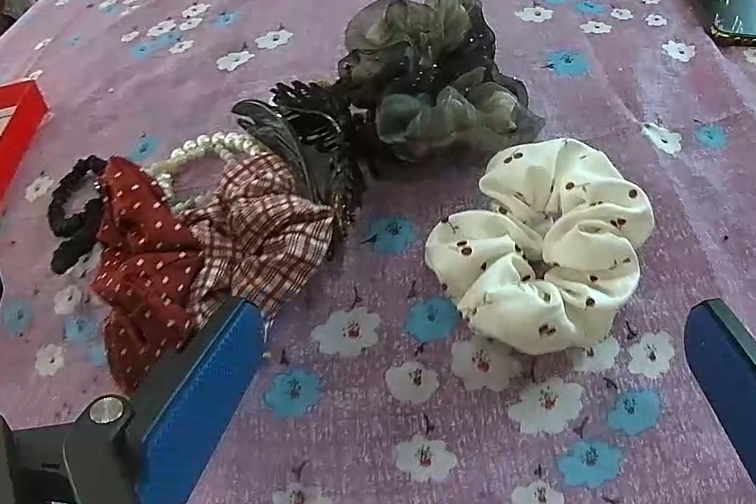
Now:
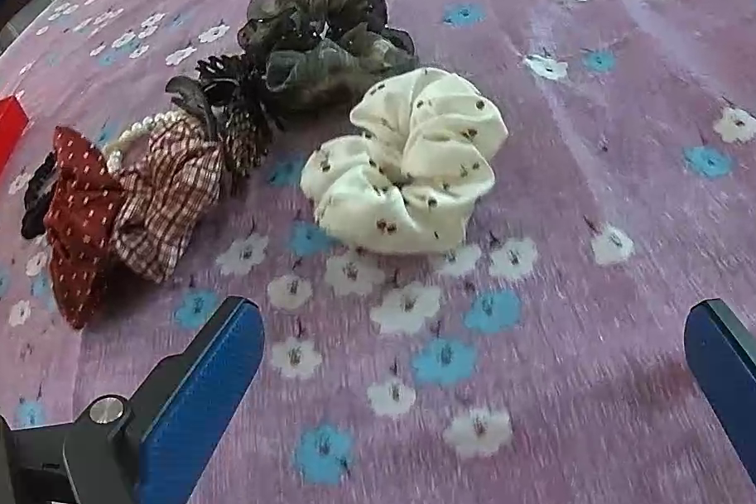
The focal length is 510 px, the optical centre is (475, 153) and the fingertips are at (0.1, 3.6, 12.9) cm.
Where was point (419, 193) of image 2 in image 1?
[573, 289]
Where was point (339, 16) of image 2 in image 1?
[453, 57]
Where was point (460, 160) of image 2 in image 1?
[614, 254]
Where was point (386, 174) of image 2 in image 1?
[527, 259]
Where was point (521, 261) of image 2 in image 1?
[658, 357]
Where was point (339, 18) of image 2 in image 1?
[453, 59]
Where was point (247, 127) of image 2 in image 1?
[346, 175]
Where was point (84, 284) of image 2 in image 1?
[152, 359]
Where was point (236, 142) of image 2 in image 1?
[338, 197]
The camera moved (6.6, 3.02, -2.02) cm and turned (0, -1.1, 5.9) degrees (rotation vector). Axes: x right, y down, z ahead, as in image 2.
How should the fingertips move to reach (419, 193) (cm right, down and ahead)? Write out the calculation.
Same point in image 1: (573, 289)
Lens distortion: small
With the camera's turn undone = (573, 289) rotated by (0, 1.1, -5.9) degrees = (597, 278)
Parallax in x = 597 - 419 = 178 px
Pixels from centre = 597 - 475 = 122 px
Depth = (focal length * move right - pixels from centre * move ahead) / parallax = (510 * 6.6 - 122 * (-2.02)) / 178 = (3366 - (-246.44)) / 178 = 3612.44 / 178 = 20.3 cm
Right of the camera = (x - centre x) * depth / focal length = (419 - 475) * 20.3 / 510 = -2.2 cm
Down from the camera = (y - centre y) * depth / focal length = (193 - 153) * 20.3 / 510 = 1.6 cm
From the fingertips = (right, down, depth) - fingertips = (-2.2, 1.6, 20.3) - (0.1, 3.6, 12.9) = (-2.3, -2.0, 7.4) cm
Between the fingers? no
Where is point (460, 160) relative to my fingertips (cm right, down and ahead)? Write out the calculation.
Same point in image 1: (614, 254)
Lens distortion: small
With the camera's turn undone = (614, 254) rotated by (0, 1.1, -5.9) degrees = (634, 239)
Parallax in x = 634 - 460 = 174 px
Pixels from centre = 634 - 475 = 159 px
Depth = (focal length * move right - pixels from centre * move ahead) / parallax = (510 * 6.6 - 159 * (-2.02)) / 174 = (3366 - (-321.18)) / 174 = 3687.18 / 174 = 21.2 cm
Right of the camera = (x - centre x) * depth / focal length = (460 - 475) * 21.2 / 510 = -0.6 cm
Down from the camera = (y - centre y) * depth / focal length = (160 - 153) * 21.2 / 510 = 0.3 cm
From the fingertips = (right, down, depth) - fingertips = (-0.6, 0.3, 21.2) - (0.1, 3.6, 12.9) = (-0.7, -3.3, 8.3) cm
Between the fingers? no
